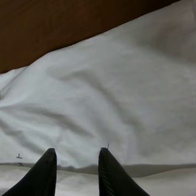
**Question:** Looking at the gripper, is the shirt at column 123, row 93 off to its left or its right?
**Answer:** right

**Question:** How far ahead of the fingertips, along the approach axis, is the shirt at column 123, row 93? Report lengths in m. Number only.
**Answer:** 0.131

